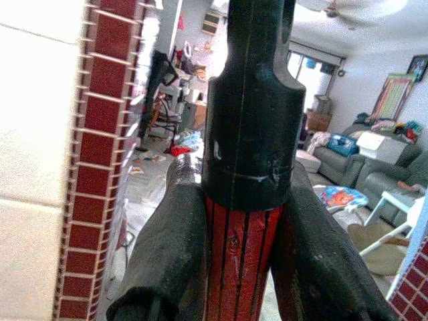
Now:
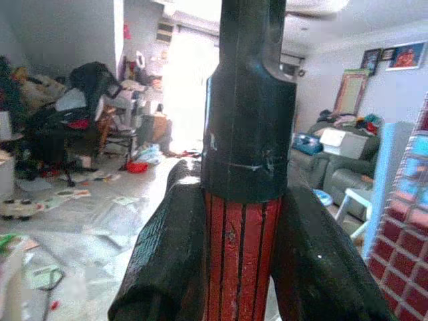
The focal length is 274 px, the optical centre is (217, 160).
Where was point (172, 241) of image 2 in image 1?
on the gripper
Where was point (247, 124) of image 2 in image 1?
moved
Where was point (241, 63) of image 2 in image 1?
moved
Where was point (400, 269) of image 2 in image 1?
out of view
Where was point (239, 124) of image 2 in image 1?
moved
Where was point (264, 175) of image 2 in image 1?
on the gripper
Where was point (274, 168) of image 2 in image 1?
on the gripper
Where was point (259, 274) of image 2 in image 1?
on the gripper
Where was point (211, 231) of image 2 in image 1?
on the gripper
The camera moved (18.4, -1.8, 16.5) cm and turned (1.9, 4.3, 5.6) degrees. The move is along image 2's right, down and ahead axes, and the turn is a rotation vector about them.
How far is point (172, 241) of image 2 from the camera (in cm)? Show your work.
Same point in image 1: it moves with the camera, so can't triangulate
Depth by eye ≈ 5.8 cm
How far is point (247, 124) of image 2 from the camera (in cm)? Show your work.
Same point in image 1: it moved, so can't triangulate
Depth by eye ≈ 6.3 cm
